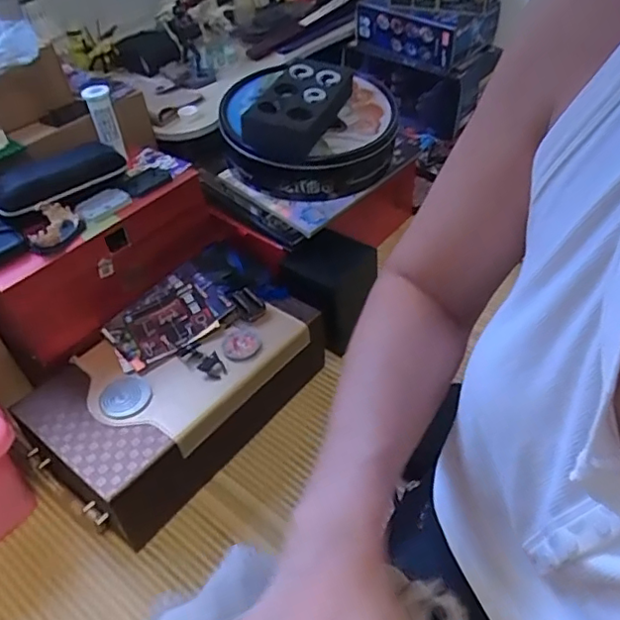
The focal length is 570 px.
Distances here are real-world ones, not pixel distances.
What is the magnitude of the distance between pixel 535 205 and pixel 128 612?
1.893 feet

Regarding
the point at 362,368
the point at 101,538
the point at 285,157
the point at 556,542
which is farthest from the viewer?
the point at 285,157

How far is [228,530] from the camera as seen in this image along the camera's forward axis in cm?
66.8

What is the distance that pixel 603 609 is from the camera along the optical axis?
26.6 centimetres

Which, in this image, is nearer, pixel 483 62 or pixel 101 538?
pixel 101 538

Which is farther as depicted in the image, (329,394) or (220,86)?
(220,86)

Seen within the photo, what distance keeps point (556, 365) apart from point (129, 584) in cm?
54.8

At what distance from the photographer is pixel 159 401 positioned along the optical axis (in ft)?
2.146

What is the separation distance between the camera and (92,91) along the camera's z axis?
71.3 centimetres

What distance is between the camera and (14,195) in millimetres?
658

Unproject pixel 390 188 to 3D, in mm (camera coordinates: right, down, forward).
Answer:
(140, -211, 991)

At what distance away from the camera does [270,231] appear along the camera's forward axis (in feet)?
2.596

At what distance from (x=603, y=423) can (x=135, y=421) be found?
1.712ft

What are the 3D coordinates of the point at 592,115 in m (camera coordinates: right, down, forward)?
(0.122, -0.084, 0.247)

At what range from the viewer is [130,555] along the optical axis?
2.121 ft

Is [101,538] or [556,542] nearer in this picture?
[556,542]

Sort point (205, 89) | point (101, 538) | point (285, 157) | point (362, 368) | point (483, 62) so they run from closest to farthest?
1. point (362, 368)
2. point (101, 538)
3. point (285, 157)
4. point (205, 89)
5. point (483, 62)

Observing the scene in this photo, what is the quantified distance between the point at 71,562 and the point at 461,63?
3.087ft

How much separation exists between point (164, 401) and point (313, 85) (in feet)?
1.543

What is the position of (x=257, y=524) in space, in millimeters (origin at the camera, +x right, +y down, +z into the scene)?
(-63, 253, 674)

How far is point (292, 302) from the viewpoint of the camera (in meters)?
0.754

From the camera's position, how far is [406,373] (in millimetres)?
363

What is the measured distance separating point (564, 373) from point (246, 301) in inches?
20.60
